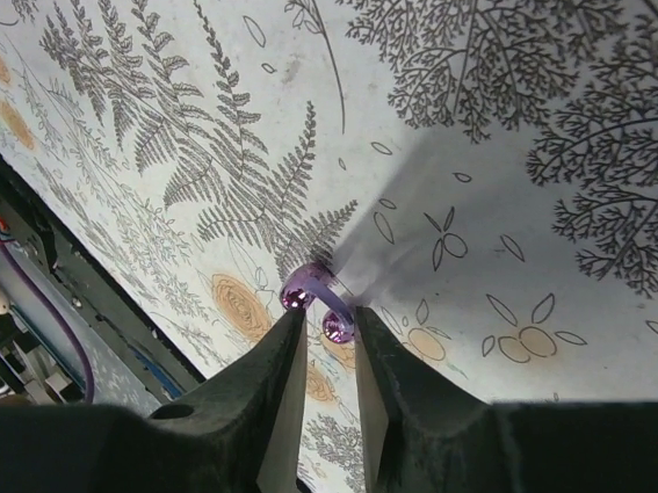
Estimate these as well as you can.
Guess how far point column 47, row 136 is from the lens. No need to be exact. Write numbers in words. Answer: twenty-six centimetres
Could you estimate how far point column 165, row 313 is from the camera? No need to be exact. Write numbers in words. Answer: twenty-nine centimetres
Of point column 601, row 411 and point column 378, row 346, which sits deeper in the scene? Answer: point column 378, row 346
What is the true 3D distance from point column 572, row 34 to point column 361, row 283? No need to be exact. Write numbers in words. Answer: nine centimetres
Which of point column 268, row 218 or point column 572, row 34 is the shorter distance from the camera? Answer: point column 572, row 34
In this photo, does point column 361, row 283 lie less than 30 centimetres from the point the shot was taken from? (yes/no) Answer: yes
